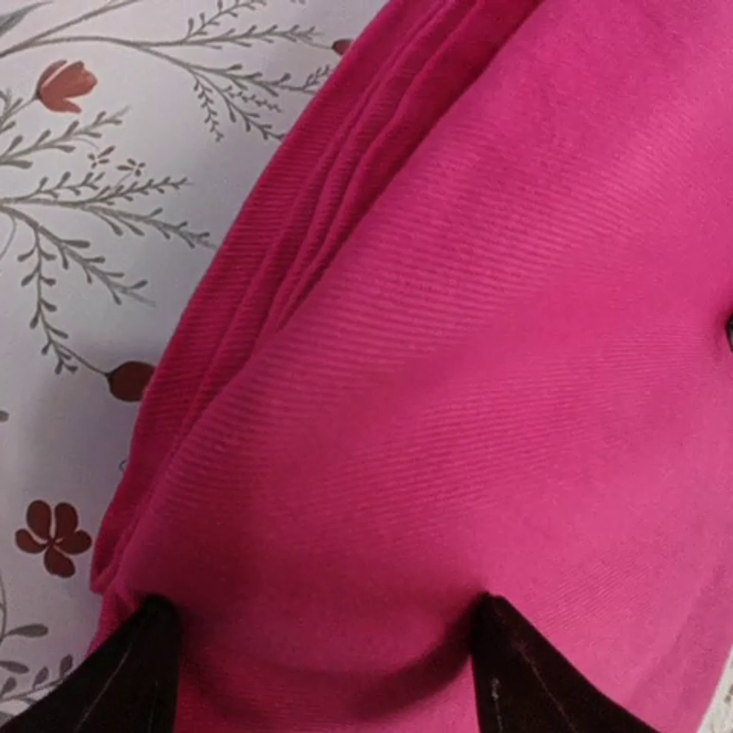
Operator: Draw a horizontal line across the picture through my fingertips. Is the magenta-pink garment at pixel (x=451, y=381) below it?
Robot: No
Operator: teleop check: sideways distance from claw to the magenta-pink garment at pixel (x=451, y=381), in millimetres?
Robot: Right: 22mm
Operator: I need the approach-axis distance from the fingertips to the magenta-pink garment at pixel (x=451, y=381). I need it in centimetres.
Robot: 1.6cm
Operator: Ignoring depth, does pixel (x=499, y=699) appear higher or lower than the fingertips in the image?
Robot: Lower
